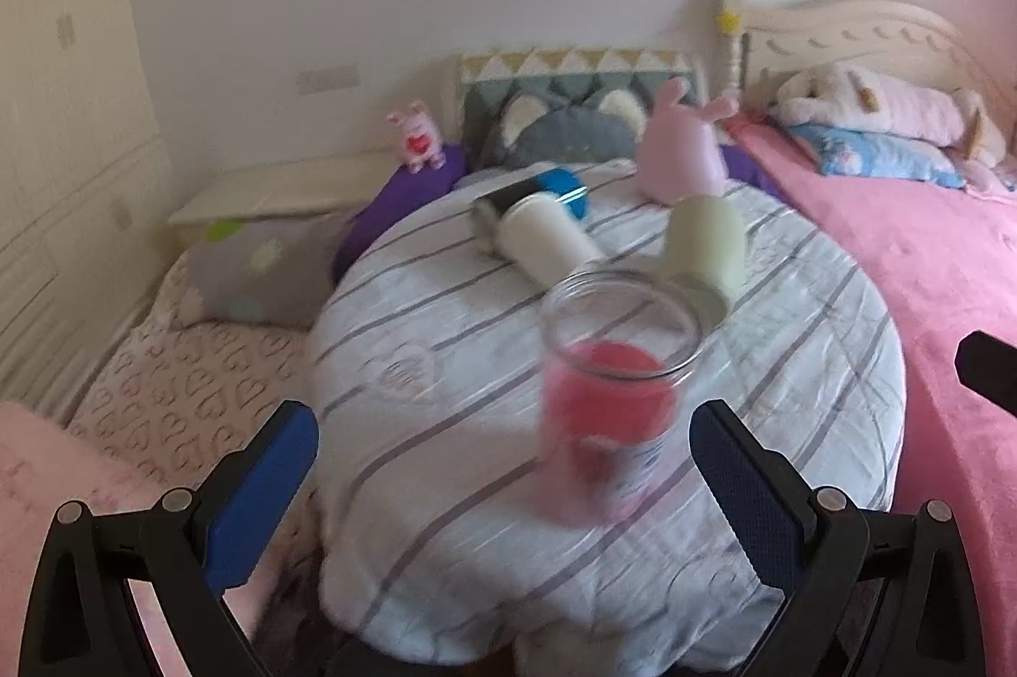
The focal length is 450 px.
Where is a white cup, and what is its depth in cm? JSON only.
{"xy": [548, 240], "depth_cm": 37.6}
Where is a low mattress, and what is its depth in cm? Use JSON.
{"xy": [182, 377], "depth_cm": 91.9}
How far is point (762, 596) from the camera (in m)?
0.189
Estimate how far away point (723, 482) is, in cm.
8.7
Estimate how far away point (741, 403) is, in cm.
27.3
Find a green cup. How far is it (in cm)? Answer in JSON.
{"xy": [704, 247], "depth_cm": 33.0}
